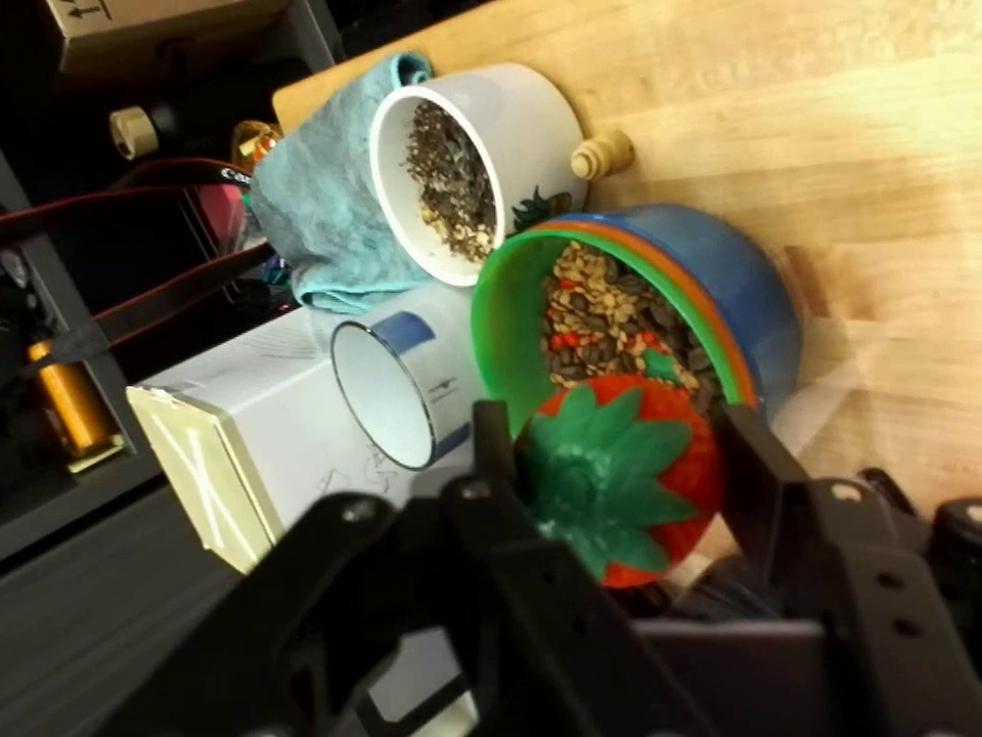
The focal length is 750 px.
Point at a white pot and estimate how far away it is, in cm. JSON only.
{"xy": [508, 109], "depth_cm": 28.0}
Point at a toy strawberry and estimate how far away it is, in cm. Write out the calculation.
Position in the image: (618, 446)
Endpoints: (564, 392), (682, 558)
Span in the image = sqrt((682 - 564)^2 + (558 - 392)^2) = 204 px
Actual span ≈ 4.1 cm
Depth = focal length * actual span / span in the image = 750 * 4.1 / 204 = 15.1 cm
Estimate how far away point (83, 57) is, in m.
0.772
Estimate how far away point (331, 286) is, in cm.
46.4
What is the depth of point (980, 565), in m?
0.112
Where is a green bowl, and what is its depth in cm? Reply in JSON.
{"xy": [508, 303], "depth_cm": 29.3}
